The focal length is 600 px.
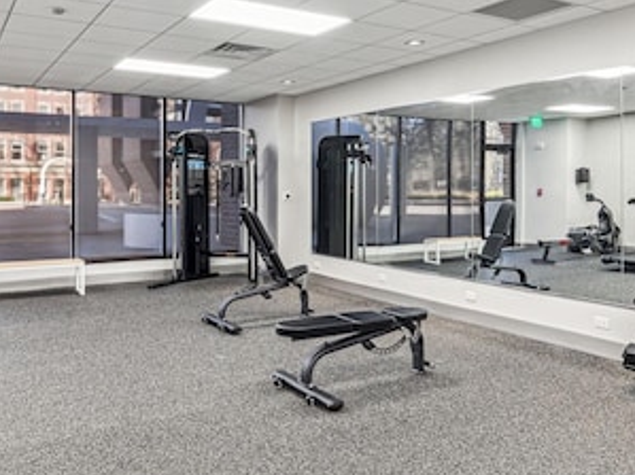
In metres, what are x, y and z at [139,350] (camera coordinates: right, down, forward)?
(-1.51, 0.94, 5.14)

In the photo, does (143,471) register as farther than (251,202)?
No

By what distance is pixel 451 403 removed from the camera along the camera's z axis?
156 inches

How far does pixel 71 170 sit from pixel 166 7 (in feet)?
14.9

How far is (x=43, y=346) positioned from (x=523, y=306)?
13.9 feet

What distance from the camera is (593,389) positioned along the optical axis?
4.26 m

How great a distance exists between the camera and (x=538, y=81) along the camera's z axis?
5.39 m

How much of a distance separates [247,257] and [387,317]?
505cm

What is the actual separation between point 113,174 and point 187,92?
5.00m

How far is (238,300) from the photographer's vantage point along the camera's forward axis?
22.0ft

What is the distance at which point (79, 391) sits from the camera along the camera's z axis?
412 cm

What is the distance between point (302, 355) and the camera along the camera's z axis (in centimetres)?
504

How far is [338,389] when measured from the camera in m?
4.20

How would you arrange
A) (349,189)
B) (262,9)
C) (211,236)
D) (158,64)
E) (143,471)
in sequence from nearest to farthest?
(143,471)
(262,9)
(158,64)
(349,189)
(211,236)

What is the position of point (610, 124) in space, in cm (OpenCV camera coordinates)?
(253, -100, 523)

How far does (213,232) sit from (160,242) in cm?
124

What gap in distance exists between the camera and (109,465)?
3072mm

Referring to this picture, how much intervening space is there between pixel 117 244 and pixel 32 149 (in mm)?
3130

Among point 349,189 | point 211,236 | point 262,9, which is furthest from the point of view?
point 211,236

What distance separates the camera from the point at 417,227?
9.46 meters

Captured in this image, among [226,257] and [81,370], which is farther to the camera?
[226,257]

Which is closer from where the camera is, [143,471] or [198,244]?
[143,471]

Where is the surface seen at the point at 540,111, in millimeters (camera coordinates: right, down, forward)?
(2297, -1324, 6212)
